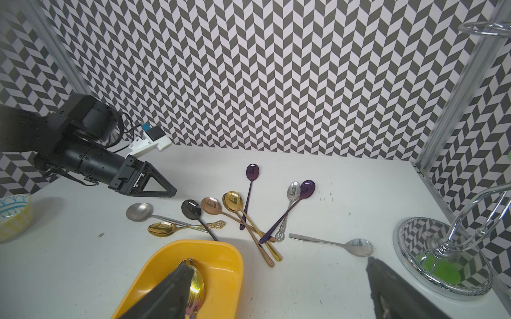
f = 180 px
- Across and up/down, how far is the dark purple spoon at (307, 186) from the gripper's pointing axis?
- Right by 10.9cm, down by 17.6cm.
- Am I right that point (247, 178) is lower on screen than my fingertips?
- No.
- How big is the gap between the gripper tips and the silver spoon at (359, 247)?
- About 34.8cm.
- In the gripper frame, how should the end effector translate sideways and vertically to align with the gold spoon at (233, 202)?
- Left by 8.7cm, down by 19.0cm.
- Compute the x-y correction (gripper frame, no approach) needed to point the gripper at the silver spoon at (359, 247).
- Right by 18.6cm, down by 21.6cm.
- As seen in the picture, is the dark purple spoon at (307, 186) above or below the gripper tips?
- Above.
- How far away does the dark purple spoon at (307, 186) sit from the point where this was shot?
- About 48.6cm.
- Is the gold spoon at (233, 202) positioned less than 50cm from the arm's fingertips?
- Yes.
